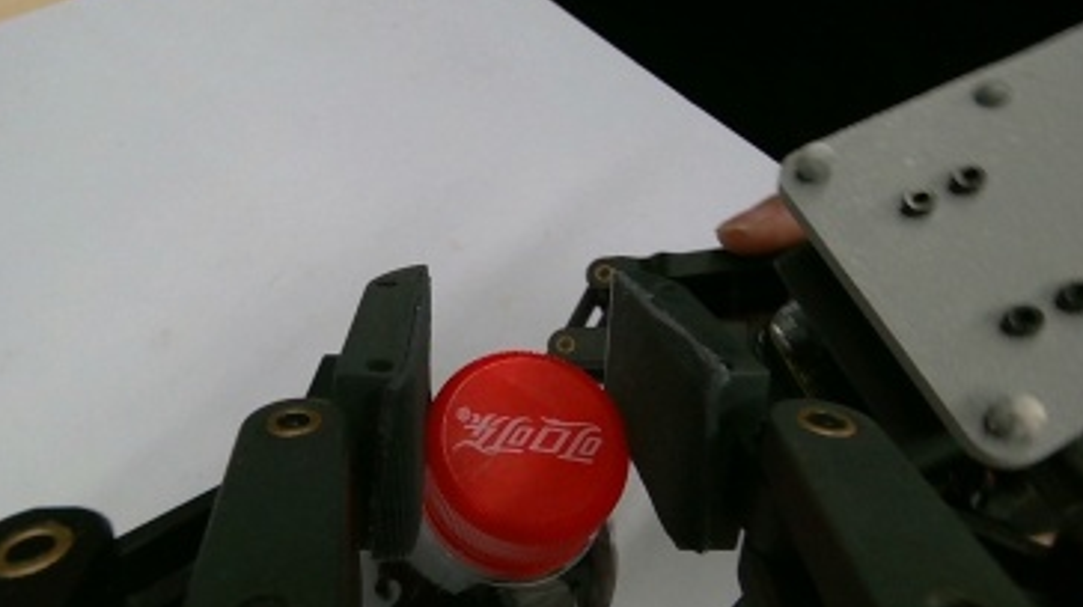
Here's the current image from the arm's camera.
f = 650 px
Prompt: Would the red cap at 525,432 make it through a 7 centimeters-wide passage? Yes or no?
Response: yes

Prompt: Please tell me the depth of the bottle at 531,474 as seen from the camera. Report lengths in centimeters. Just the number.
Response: 9.4

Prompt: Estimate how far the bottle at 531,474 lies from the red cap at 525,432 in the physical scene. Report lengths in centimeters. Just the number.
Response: 0.6

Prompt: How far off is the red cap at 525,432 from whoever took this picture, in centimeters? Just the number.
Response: 9.8

